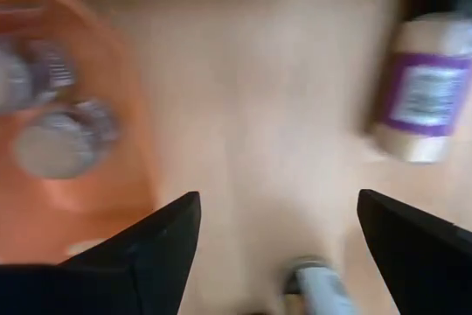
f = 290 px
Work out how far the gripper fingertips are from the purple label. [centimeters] 13.8
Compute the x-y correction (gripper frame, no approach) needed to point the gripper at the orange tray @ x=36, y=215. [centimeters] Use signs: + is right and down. -16.2, 5.4
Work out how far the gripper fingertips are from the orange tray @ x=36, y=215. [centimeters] 18.8
